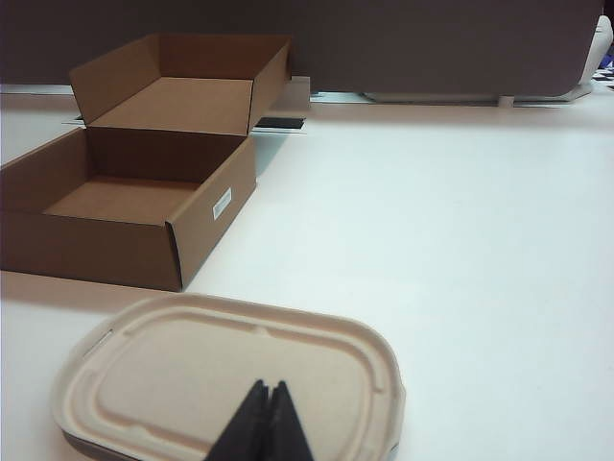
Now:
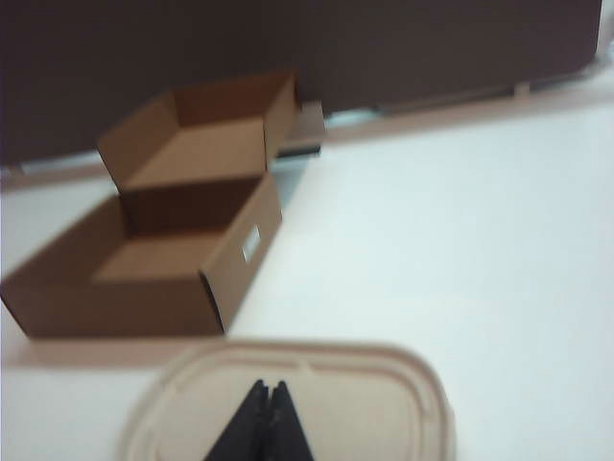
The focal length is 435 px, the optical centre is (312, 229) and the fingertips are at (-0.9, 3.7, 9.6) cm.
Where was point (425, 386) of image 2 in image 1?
[380, 363]
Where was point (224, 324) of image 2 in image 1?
[184, 279]
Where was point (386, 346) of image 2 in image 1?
[347, 322]
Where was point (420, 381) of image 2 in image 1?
[375, 358]
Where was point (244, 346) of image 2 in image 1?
[202, 303]
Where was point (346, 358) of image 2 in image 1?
[305, 328]
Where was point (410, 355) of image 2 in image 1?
[368, 334]
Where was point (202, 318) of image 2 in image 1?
[162, 270]
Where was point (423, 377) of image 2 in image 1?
[378, 355]
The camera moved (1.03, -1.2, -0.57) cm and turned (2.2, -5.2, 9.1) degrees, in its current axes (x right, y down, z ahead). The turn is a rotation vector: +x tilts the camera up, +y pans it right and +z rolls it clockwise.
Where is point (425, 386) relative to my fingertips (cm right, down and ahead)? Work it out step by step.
Match in image 1: (380, 363)
Lens distortion: small
Corrected for the turn = (380, 363) rotated by (-2.2, 5.2, -9.1) degrees = (445, 368)
Shift in x = 445 - 425 = 20 px
Pixels from centre = 445 - 312 = 133 px
Depth = (focal length · move right - pixels from centre · move ahead) / shift = (435 · 1.03 - 133 · (-0.57)) / 20 = (448.05 - (-75.81)) / 20 = 523.86 / 20 = 26.2 cm
Right of the camera = (x - centre x) · depth / focal length = (425 - 312) · 26.2 / 435 = 6.8 cm
Down from the camera = (y - centre y) · depth / focal length = (386 - 229) · 26.2 / 435 = 9.5 cm
Offset = (right, down, depth) - fingertips = (6.8, 9.5, 26.2) - (-0.9, 3.7, 9.6) = (7.7, 5.8, 16.6) cm
Between the fingers? no
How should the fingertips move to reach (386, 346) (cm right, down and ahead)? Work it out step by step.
Match in image 1: (347, 322)
Lens distortion: small
Corrected for the turn = (347, 322) rotated by (-2.2, 5.2, -9.1) degrees = (403, 331)
Shift in x = 403 - 386 = 17 px
Pixels from centre = 403 - 312 = 91 px
Depth = (focal length · move right - pixels from centre · move ahead) / shift = (435 · 1.03 - 91 · (-0.57)) / 17 = (448.05 - (-51.87)) / 17 = 499.92 / 17 = 29.4 cm
Right of the camera = (x - centre x) · depth / focal length = (386 - 312) · 29.4 / 435 = 5.0 cm
Down from the camera = (y - centre y) · depth / focal length = (346 - 229) · 29.4 / 435 = 7.9 cm
Offset = (right, down, depth) - fingertips = (5.0, 7.9, 29.4) - (-0.9, 3.7, 9.6) = (5.9, 4.2, 19.8) cm
Between the fingers? no
